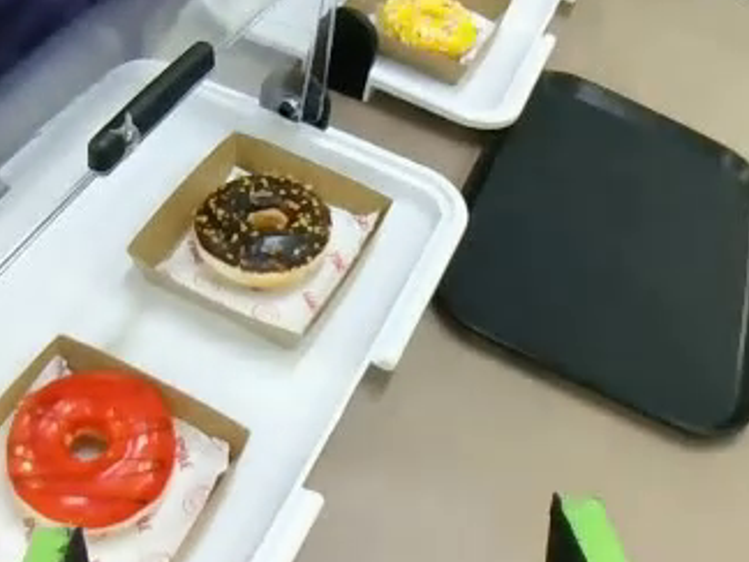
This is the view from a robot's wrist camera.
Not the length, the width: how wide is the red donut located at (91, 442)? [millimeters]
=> It measures about 91 mm.
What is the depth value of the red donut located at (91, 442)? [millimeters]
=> It's about 452 mm away.
